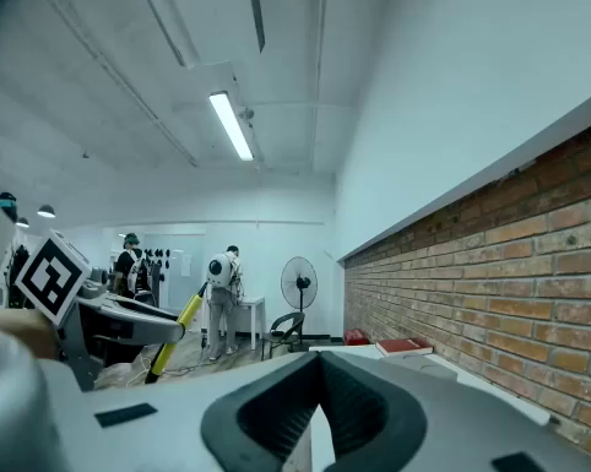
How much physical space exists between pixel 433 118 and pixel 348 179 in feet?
5.615

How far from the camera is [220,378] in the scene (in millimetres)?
71

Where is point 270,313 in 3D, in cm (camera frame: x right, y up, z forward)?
(-45.7, -131.7, 303.1)

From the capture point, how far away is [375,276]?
1.521 m

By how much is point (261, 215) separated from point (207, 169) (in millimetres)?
1625

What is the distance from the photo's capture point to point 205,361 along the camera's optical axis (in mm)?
2186

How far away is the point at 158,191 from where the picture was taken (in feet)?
12.400

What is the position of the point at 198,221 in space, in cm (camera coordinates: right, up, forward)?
(-193.4, 31.3, 356.4)

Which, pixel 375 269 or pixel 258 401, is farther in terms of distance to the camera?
pixel 375 269

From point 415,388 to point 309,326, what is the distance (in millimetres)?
3240

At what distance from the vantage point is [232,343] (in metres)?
2.542

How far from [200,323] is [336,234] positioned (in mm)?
3185

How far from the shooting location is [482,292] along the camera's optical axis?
1.403ft

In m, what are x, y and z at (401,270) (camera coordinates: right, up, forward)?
(0.690, -0.217, 1.070)

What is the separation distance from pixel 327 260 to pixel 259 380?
315.8 cm

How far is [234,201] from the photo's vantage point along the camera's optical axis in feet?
11.696

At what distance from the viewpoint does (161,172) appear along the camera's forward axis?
3860 millimetres

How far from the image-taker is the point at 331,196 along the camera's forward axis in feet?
11.201

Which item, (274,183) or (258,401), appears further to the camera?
(274,183)

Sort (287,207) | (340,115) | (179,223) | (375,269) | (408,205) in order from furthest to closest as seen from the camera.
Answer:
(179,223), (287,207), (340,115), (375,269), (408,205)

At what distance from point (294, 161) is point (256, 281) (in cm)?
226.2

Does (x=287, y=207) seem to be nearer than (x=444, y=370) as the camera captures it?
No

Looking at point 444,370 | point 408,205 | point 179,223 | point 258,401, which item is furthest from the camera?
point 179,223
